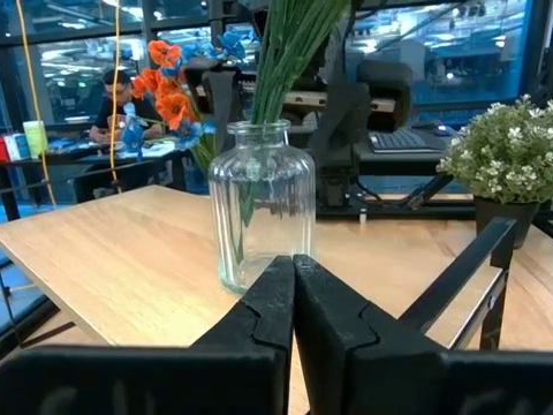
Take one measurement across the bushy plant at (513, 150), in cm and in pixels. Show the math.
Real size ≈ 15.6 cm
Opposite edges: (493, 105), (537, 202)
Size in pixels = sqrt((537 - 493)^2 + (202 - 105)^2) = 107 px
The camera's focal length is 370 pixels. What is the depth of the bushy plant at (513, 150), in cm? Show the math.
Distance = focal length * real size / size in pixels = 370 * 15.6 / 107 = 53.9 cm
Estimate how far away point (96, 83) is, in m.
3.491
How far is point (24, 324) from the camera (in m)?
0.439
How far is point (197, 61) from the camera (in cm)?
33.5
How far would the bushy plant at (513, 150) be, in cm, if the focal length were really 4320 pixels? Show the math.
Distance = focal length * real size / size in pixels = 4320 * 15.6 / 107 = 629.8 cm
